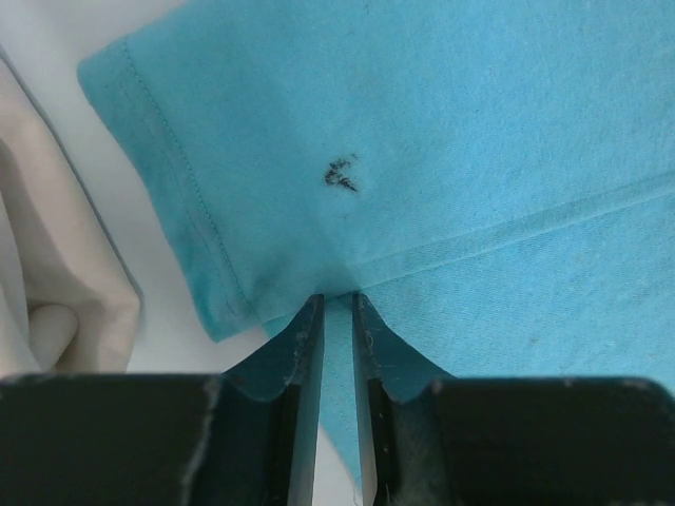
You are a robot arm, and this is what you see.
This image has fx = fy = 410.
Could you tell me how far apart point (631, 220) and point (103, 358) really are? Round it. Reply in plain English. 0.19 m or so.
what is distance between point (307, 135) and point (57, 76)
Round it. Reply in plain English. It comes to 0.09 m.
need distance point (366, 305) to point (499, 197)
Round it. Reply in plain English. That's roughly 0.05 m.
From where this photo was taken, how far away is point (103, 358)? Round it. Reply in plain English. Estimated at 0.16 m.
Please report the distance between the lens and point (57, 76). Round it. Reply in plain English. Somewhere near 0.14 m.
What's the distance to point (499, 197) from the camera position? Round it. Reply in plain English. 0.13 m, roughly.
Estimate the distance from the camera to point (307, 135). Round it. Reply in plain English. 0.13 m.
